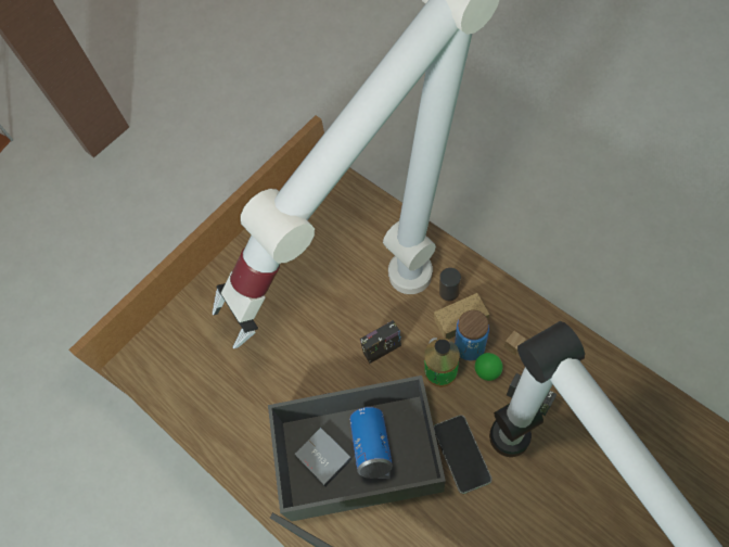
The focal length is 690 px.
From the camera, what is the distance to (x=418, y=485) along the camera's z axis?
1.23 metres

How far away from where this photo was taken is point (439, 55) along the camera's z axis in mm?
997

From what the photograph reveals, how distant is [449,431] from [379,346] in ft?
0.72

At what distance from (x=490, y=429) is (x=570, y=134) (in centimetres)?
145.2

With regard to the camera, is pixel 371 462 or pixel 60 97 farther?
pixel 60 97

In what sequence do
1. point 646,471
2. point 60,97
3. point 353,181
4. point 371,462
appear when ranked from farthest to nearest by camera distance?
point 60,97 → point 353,181 → point 371,462 → point 646,471

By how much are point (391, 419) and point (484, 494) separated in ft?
0.76

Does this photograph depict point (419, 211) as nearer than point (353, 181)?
Yes

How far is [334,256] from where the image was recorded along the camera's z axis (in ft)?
5.22

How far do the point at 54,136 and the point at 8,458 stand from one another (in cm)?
122.3

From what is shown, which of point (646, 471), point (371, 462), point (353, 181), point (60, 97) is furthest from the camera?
point (60, 97)

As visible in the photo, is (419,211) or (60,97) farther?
(60,97)

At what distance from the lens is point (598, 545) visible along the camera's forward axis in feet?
4.19

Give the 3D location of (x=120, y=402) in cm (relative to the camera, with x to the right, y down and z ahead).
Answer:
(-75.7, 40.0, 215.3)

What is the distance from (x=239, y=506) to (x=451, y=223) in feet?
3.68

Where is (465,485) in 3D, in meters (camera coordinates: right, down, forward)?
(0.196, 0.409, 1.335)

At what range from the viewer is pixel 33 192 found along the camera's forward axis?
8.333 feet

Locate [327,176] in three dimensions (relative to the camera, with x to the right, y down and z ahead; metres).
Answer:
(-0.052, -0.135, 0.963)

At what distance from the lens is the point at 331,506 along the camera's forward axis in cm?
126.2

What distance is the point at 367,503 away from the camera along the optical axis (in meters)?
1.30

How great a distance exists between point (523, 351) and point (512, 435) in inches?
13.41

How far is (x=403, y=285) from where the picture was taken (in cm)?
150.6

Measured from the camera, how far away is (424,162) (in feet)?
3.87
